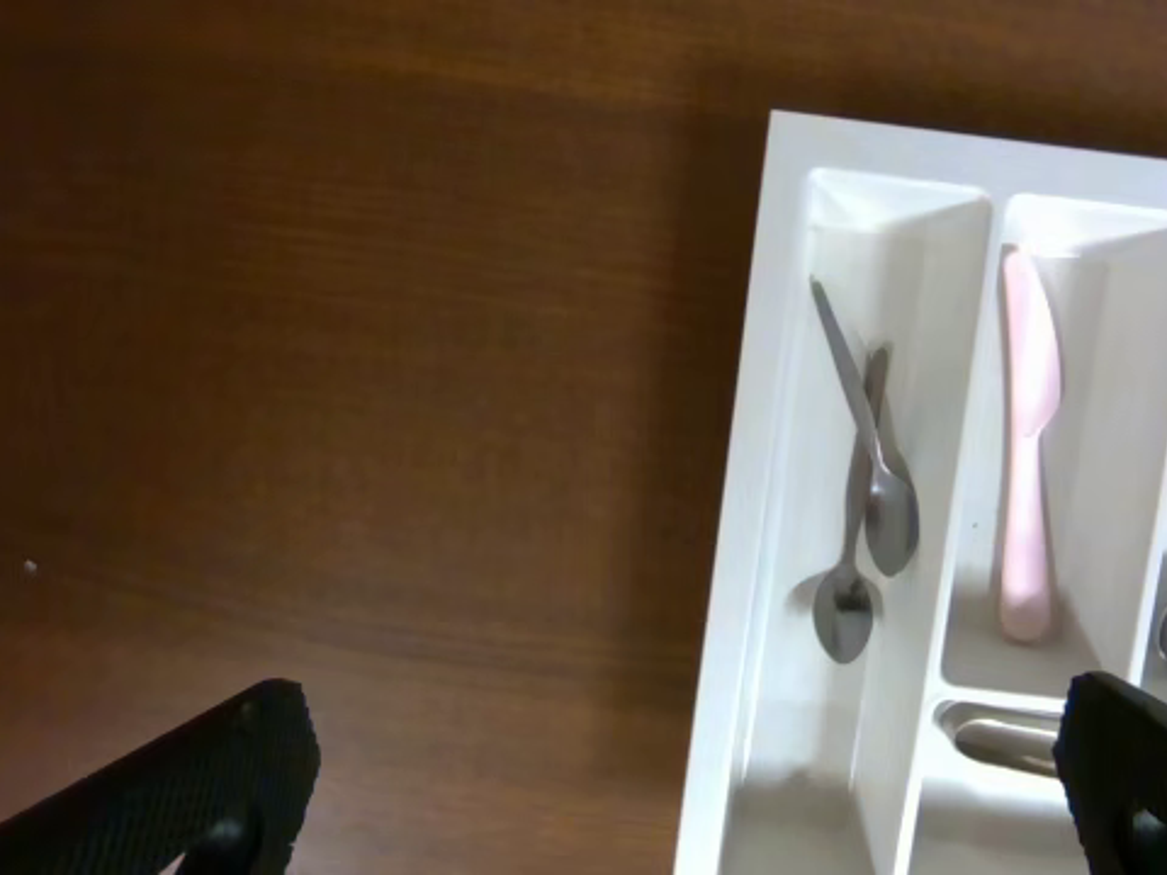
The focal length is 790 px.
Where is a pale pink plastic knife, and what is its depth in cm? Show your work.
Pixel: (1027, 314)
Endpoints: (1029, 640), (1032, 258)
Apparent span = sqrt((1032 - 1029)^2 + (640 - 258)^2) = 382 px
True span: about 17.2 cm
Depth = focal length * true span / apparent span = 790 * 17.2 / 382 = 35.6 cm
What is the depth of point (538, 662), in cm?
37.1
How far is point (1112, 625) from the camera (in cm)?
33.1
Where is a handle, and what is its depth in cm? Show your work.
Pixel: (1022, 584)
Endpoints: (1025, 436), (1025, 642)
Apparent span = 642 - 436 = 206 px
True span: about 9.4 cm
Depth = focal length * true span / apparent span = 790 * 9.4 / 206 = 36.0 cm
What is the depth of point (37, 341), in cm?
36.7
